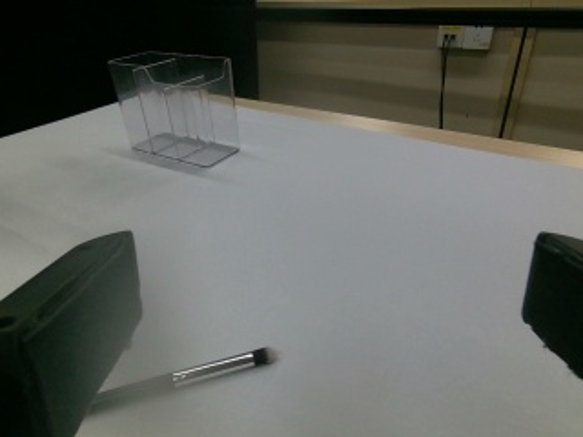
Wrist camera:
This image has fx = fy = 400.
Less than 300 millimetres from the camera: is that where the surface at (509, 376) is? yes
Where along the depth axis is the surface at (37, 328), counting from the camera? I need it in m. 0.057 metres
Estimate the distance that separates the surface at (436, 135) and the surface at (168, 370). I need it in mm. 443 millimetres
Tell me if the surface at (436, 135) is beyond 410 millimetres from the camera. yes
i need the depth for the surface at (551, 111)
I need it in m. 1.292 metres
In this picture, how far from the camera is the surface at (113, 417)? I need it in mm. 184 millimetres
